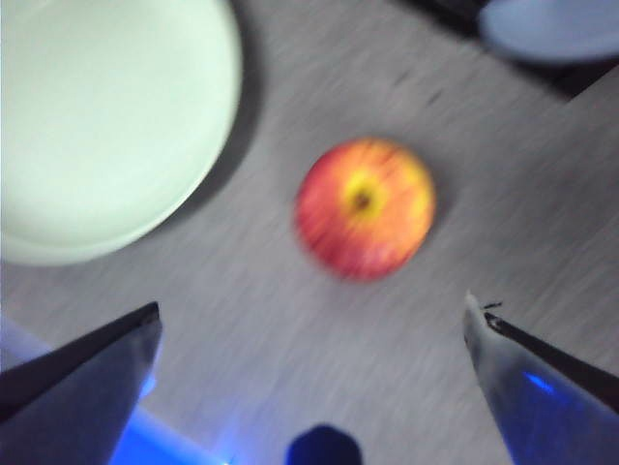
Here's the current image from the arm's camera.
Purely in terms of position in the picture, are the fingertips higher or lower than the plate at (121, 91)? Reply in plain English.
The fingertips are lower in the picture.
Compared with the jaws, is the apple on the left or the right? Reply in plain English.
Right, that's it.
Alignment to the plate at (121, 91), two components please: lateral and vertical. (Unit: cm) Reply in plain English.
12.6 cm left and 5.4 cm up, then it's aligned.
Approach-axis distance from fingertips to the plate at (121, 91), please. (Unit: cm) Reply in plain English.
Approx. 18.3 cm.
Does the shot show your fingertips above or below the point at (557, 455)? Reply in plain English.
The fingertips appear above the point at (557, 455) in the shot.
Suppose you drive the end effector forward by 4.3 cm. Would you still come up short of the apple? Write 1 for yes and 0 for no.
1
